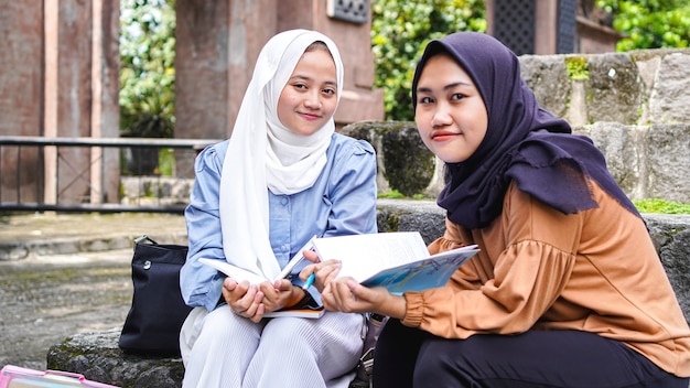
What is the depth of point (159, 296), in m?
2.820
